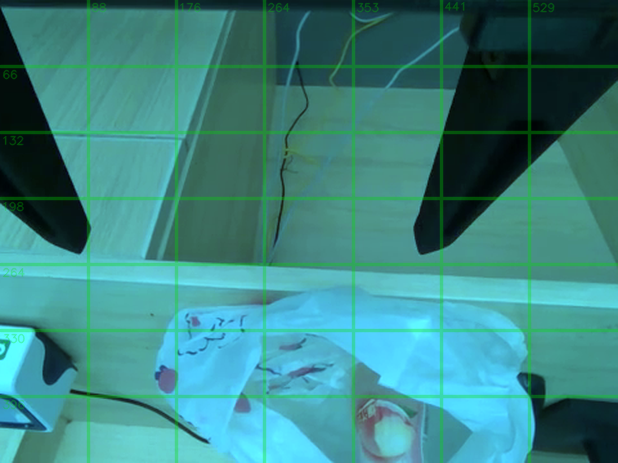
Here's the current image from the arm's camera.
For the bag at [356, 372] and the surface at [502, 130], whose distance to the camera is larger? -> Seen from the camera, of the bag at [356, 372] and the surface at [502, 130] the further one is the bag at [356, 372].
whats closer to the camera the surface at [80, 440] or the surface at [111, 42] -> Of the surface at [80, 440] and the surface at [111, 42], the shallower in depth is the surface at [111, 42].
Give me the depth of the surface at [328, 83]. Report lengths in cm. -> From where the picture was taken, the surface at [328, 83] is about 115.9 centimetres away.
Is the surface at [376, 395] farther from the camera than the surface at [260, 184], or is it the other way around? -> Between the surface at [376, 395] and the surface at [260, 184], the object deeper in the scene is the surface at [260, 184].
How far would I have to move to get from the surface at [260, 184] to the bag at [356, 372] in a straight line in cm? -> Going straight from the surface at [260, 184] to the bag at [356, 372] covers 55.9 centimetres.
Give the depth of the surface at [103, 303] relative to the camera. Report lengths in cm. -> The distance from the camera to the surface at [103, 303] is 32.2 centimetres.
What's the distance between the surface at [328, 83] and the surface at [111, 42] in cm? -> The vector from the surface at [328, 83] to the surface at [111, 42] has a length of 75.3 centimetres.
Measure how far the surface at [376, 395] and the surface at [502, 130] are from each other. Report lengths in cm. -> Taking depth into account, the surface at [376, 395] and the surface at [502, 130] are 33.2 centimetres apart.
